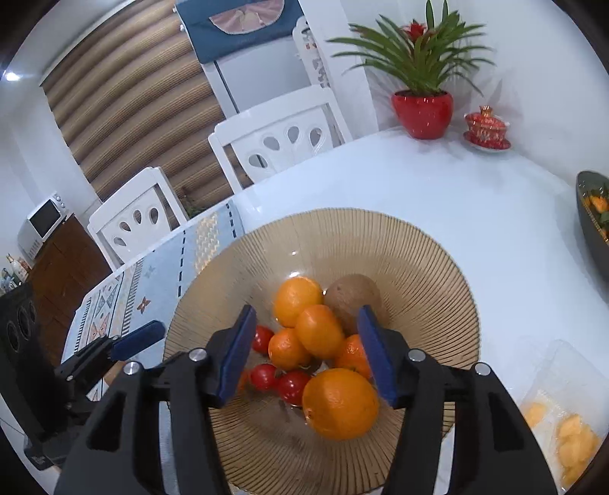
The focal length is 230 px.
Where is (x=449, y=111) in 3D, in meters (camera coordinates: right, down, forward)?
(0.329, -0.319, 0.389)

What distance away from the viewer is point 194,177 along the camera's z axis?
5.228ft

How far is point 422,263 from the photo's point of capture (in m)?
0.19

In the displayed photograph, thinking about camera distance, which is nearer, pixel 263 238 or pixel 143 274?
pixel 263 238

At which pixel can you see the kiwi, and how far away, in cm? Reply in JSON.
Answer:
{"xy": [354, 295], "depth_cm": 20.2}

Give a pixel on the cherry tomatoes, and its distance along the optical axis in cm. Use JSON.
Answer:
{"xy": [293, 385], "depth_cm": 17.2}

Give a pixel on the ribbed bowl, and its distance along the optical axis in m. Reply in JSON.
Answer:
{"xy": [426, 267], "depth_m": 0.188}

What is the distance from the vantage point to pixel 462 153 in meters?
0.39

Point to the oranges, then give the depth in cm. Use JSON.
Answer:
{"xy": [341, 404], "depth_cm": 12.7}

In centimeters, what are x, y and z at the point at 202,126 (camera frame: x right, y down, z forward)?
(-73.7, -89.9, 139.3)

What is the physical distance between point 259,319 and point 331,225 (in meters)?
0.14

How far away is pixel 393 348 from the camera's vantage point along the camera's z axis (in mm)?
81

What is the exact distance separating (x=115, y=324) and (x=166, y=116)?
1.54 meters

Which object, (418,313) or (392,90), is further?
(392,90)

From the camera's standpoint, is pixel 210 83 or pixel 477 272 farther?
pixel 210 83

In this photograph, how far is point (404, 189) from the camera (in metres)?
0.37

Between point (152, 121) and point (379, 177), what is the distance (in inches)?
65.98

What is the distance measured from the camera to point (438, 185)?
0.35m

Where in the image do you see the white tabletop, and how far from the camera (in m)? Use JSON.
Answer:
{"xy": [476, 198], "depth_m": 0.297}

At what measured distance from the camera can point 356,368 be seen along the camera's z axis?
0.550ft

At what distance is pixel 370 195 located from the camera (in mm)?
384

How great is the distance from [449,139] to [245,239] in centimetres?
52.2
